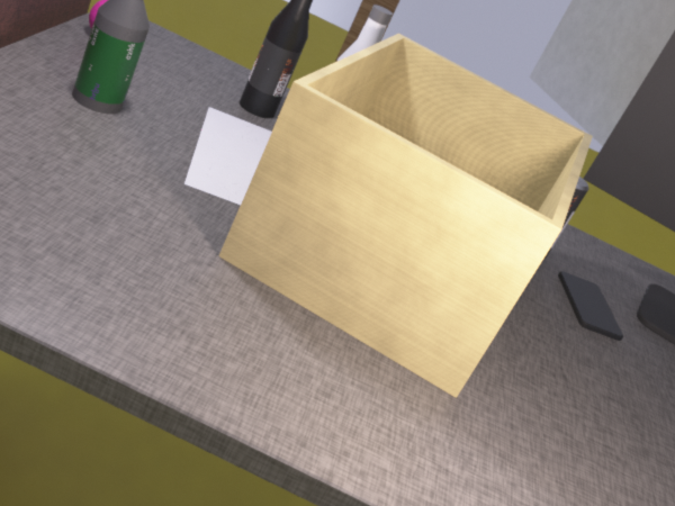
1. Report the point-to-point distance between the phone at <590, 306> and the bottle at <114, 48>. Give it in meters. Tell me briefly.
About 0.739 m.
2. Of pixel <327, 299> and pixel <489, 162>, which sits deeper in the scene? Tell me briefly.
It's pixel <489, 162>.
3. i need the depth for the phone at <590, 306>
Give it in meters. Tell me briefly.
Around 1.290 m.
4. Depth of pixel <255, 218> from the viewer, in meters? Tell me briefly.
The camera is 0.970 m from pixel <255, 218>.
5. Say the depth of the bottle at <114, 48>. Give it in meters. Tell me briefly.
Approximately 1.132 m.
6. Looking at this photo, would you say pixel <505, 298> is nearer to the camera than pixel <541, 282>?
yes
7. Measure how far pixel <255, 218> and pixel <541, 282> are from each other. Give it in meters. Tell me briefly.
Approximately 0.517 m.
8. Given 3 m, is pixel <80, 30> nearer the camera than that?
yes
